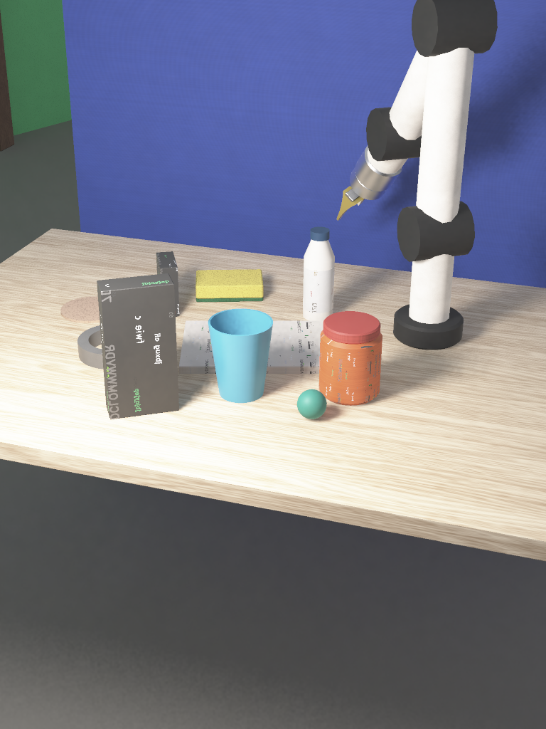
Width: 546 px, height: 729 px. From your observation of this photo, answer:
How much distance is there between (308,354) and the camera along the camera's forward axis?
1.584 metres

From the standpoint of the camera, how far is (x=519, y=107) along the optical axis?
1858 millimetres

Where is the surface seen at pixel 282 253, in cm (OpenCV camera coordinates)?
(1.9, -21.7, 211.7)

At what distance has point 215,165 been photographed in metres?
2.079

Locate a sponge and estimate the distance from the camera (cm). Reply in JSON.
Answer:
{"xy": [229, 285], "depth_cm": 177.0}

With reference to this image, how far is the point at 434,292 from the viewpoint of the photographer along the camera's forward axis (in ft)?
5.259

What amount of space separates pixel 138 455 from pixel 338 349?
0.297 metres

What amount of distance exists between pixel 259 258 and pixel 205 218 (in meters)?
0.229

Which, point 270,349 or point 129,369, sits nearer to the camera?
point 129,369

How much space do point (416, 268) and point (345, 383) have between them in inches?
9.94

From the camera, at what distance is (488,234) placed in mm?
1973

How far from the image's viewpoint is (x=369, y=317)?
4.825 feet

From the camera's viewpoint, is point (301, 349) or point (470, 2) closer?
point (470, 2)

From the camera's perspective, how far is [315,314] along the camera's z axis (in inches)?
67.29

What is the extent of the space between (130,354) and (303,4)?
0.825m

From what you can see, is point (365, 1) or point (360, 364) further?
point (365, 1)

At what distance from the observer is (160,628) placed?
6.458 feet

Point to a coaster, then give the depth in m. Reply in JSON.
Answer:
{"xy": [82, 310], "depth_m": 1.738}

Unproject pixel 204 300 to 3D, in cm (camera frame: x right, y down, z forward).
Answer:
(-11.3, -10.6, 177.8)
